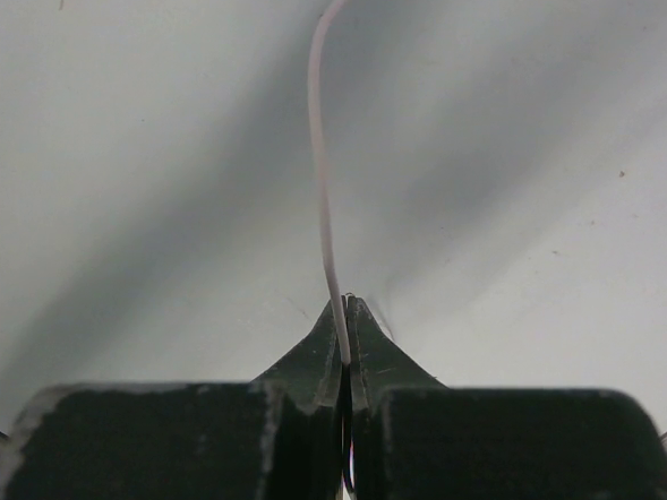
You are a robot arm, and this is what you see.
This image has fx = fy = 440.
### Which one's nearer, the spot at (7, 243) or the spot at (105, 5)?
Should be the spot at (105, 5).

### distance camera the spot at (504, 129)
The spot at (504, 129) sits about 20.8 centimetres away.

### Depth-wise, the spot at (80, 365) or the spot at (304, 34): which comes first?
The spot at (304, 34) is in front.

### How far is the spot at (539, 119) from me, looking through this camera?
Around 20.6 centimetres.

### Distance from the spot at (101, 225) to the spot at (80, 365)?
roughly 8.2 centimetres

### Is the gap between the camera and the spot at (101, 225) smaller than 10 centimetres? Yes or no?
no

